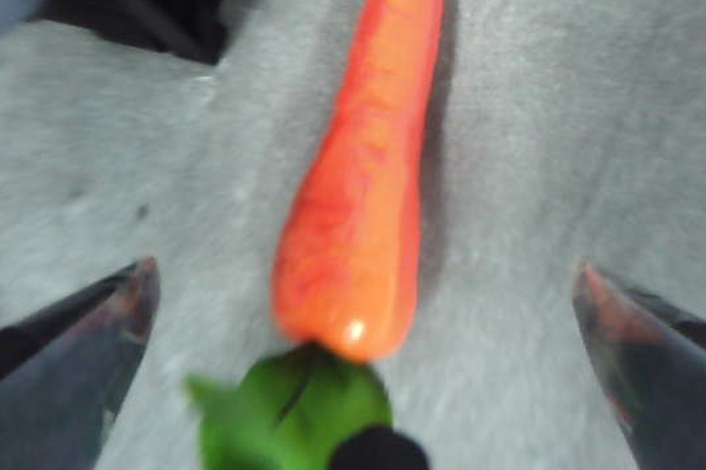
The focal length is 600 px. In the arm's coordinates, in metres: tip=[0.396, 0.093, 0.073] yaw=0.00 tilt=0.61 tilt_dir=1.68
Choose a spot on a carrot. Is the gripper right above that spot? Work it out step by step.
Carrot: at (346, 269)
Where the gripper would land: (374, 277)
Error right in the image: about -0.008 m
Error up in the image: about 0.002 m
Image right, in the arm's axes = (cos(yaw), sin(yaw)) = (cos(0.00), sin(0.00)) = (1.000, 0.000)
Image up, in the arm's axes = (-sin(yaw), cos(yaw)) = (0.000, 1.000)
Move = error right * image right + error up * image up = -0.008 * (1.000, 0.000) + 0.002 * (0.000, 1.000) = (-0.008, 0.002) m
Goal = tip + move = (0.396, 0.093) + (-0.008, 0.002) = (0.388, 0.095) m
Length of the move = sqrt((-0.008)^2 + 0.002^2) = 0.008 m
Lined up (within 0.02 m)? 0.008 < 0.02, so yes
